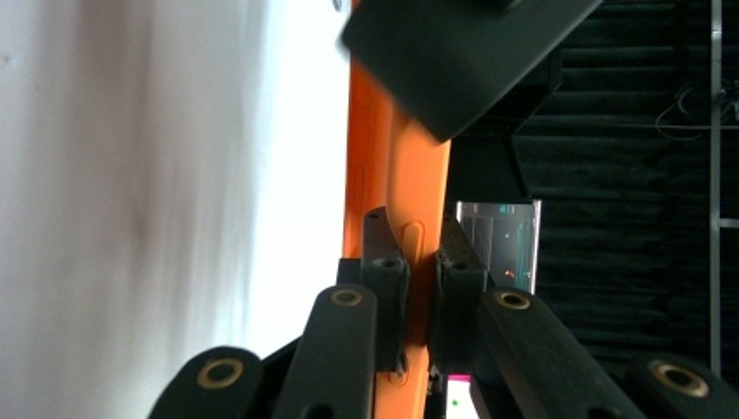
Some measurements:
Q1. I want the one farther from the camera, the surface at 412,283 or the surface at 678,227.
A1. surface at 678,227

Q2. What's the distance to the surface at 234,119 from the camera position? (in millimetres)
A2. 174

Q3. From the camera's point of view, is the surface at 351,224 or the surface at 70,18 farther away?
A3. surface at 351,224

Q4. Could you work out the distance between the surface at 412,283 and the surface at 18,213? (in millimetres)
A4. 90

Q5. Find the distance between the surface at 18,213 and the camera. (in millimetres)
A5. 85

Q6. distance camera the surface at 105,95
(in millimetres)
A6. 106

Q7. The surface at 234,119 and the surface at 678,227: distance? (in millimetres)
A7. 2009

